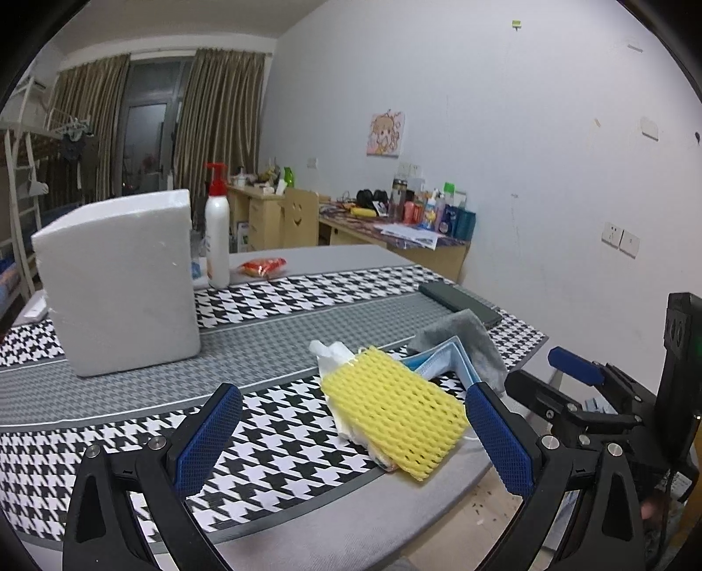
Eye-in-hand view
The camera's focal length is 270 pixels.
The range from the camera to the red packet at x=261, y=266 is 45.1 centimetres.
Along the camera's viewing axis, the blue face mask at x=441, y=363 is 27.8 centimetres out.
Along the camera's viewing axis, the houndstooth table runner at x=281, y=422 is 20.7 centimetres out.
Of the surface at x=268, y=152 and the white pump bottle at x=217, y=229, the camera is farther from the surface at x=268, y=152.
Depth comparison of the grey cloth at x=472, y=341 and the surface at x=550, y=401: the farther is the grey cloth at x=472, y=341.
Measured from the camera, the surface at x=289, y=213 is 131.2 centimetres away.
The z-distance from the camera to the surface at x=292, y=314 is 36.5 centimetres.
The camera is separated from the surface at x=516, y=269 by 103.0 centimetres.
